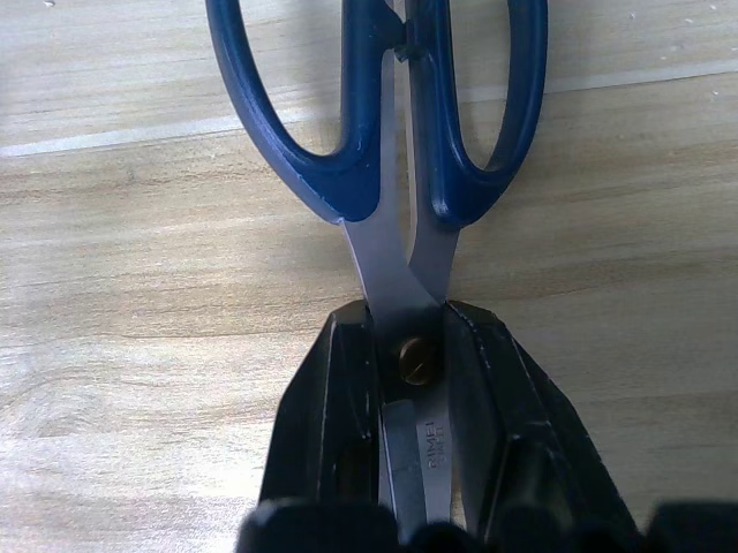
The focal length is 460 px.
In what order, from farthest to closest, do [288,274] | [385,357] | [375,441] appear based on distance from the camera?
1. [288,274]
2. [385,357]
3. [375,441]

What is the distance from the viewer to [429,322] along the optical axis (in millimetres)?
96

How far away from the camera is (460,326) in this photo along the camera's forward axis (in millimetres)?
86

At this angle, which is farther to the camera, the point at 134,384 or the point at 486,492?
the point at 134,384

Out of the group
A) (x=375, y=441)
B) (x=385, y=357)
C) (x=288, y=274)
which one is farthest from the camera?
(x=288, y=274)

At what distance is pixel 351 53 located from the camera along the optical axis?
93 millimetres

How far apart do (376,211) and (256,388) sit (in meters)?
0.058

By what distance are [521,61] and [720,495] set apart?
0.110m

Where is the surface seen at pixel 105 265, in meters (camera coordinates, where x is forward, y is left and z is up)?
(0.128, 0.075, 0.004)

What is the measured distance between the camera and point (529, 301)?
111 millimetres

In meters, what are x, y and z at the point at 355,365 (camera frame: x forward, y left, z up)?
(0.075, 0.002, -0.014)

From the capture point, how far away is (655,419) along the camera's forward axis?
105 mm

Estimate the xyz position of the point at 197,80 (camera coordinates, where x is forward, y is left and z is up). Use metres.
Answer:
(0.134, 0.051, 0.059)

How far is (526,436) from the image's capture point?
2.50 inches

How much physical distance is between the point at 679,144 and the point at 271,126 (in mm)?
104

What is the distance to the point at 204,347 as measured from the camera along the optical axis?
121 mm

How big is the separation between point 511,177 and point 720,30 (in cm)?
8.1

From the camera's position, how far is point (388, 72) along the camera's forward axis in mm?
94

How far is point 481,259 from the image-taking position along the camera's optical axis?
0.113 metres

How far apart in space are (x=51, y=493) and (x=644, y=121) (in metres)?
0.183

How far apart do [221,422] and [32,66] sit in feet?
0.405

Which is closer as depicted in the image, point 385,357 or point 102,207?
point 385,357
